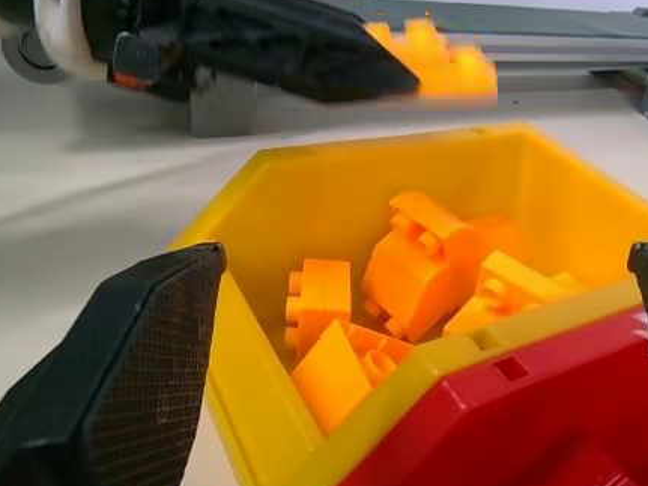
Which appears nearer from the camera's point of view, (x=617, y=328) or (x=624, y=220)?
(x=617, y=328)

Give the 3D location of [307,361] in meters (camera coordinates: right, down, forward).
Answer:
(-0.005, 0.039, 0.195)

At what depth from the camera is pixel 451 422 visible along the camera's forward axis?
12.9 centimetres

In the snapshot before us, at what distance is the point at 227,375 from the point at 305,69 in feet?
0.33

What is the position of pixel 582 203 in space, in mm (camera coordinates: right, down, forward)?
(112, -17, 248)

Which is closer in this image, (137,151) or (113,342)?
(113,342)

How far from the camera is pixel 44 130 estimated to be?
1.234 feet

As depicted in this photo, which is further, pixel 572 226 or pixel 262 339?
pixel 572 226

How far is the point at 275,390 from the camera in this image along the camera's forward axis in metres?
0.17

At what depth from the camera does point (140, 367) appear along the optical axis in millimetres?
69

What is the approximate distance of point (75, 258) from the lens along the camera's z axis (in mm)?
277

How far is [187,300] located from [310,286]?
140 mm

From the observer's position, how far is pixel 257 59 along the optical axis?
0.641ft

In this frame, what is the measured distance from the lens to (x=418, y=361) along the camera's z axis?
5.47 inches

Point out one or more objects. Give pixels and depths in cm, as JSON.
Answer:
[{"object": "yellow bin", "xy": [393, 172], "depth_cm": 24.3}]

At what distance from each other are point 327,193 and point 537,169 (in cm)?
10.5

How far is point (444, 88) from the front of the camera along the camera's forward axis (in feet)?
0.70

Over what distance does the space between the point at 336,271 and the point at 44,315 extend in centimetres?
11.7
